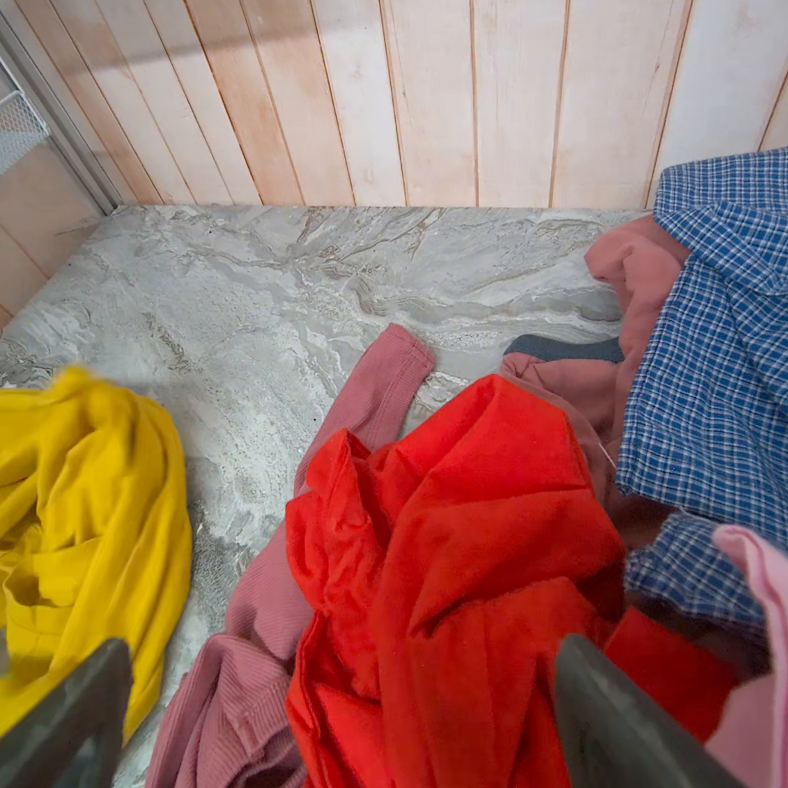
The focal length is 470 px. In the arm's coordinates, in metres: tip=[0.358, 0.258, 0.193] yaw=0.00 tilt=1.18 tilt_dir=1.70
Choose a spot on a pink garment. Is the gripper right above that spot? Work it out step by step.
Pink garment: at (226, 765)
Going straight down, the gripper lands at: (404, 715)
Offset right in the picture ≈ -0.079 m
Offset up in the picture ≈ -0.008 m
Picture right, in the arm's axes = (cos(yaw), sin(yaw)) = (cos(0.00), sin(0.00)) = (1.000, 0.000)
Picture up, in the arm's axes = (-sin(yaw), cos(yaw)) = (0.000, 1.000)
Move = offset right × picture right + offset up × picture up = -0.079 × (1.000, 0.000) + (-0.008) × (0.000, 1.000) = (-0.079, -0.008) m
New position = tip + move = (0.358, 0.258) + (-0.079, -0.008) = (0.279, 0.250) m
Length of the move = √((-0.079)² + (-0.008)²) = 0.079 m
Lined up (within 0.02 m)? 0.079 ≥ 0.02, so no
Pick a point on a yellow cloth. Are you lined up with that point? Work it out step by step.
Yellow cloth: at (40, 492)
Going straight down, the gripper lands at: (404, 715)
Offset right in the picture ≈ -0.232 m
Offset up in the picture ≈ 0.130 m
Picture right, in the arm's axes = (cos(yaw), sin(yaw)) = (cos(0.00), sin(0.00)) = (1.000, 0.000)
Picture up, in the arm's axes = (-sin(yaw), cos(yaw)) = (0.000, 1.000)
Move = offset right × picture right + offset up × picture up = -0.232 × (1.000, 0.000) + 0.130 × (0.000, 1.000) = (-0.232, 0.130) m
New position = tip + move = (0.358, 0.258) + (-0.232, 0.130) = (0.126, 0.388) m
Length of the move = √((-0.232)² + 0.130²) = 0.266 m
Lined up (within 0.02 m)? 0.266 ≥ 0.02, so no
